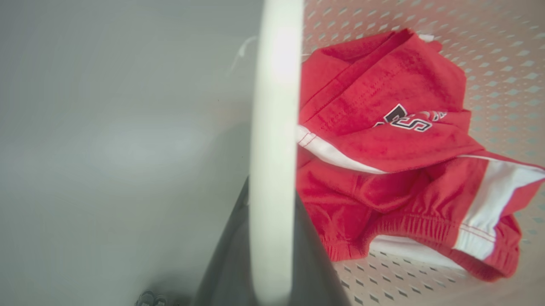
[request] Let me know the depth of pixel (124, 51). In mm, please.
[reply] Roughly 238 millimeters from the viewpoint.
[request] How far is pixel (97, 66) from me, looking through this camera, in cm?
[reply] Estimated at 23.6 centimeters.
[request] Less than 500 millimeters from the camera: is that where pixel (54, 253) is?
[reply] yes
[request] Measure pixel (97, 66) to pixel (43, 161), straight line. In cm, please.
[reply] About 12.8 centimeters.
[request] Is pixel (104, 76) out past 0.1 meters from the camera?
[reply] yes
